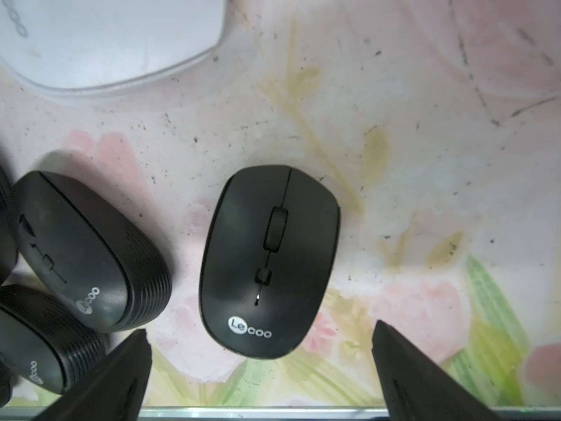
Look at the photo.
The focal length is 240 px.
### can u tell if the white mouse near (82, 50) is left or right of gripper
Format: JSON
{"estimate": "left"}

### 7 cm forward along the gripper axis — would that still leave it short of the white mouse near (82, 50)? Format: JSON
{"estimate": false}

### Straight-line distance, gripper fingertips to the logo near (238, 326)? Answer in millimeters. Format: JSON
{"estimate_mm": 22}

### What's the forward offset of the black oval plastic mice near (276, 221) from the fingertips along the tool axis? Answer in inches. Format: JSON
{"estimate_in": 1.0}

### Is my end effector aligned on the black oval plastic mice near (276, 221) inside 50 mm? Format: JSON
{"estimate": true}

